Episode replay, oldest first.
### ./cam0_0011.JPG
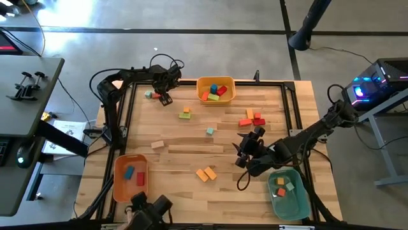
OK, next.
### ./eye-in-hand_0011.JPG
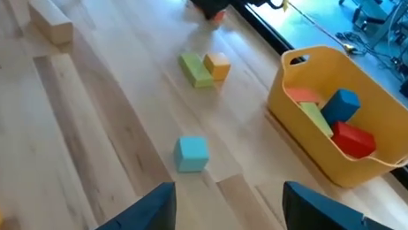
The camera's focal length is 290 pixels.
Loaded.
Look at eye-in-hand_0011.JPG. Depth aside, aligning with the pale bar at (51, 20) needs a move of 8.2 in left and 3.0 in up.
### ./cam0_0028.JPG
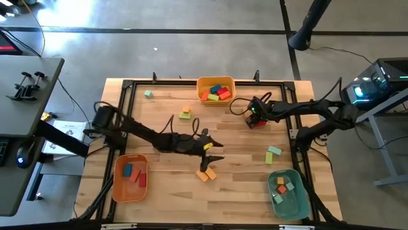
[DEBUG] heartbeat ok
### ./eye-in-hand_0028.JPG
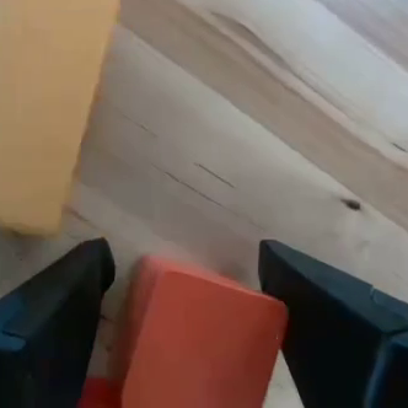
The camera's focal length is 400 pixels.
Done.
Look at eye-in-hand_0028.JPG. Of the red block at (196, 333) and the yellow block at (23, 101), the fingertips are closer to the red block.
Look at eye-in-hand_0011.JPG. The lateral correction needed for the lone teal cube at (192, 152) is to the left.
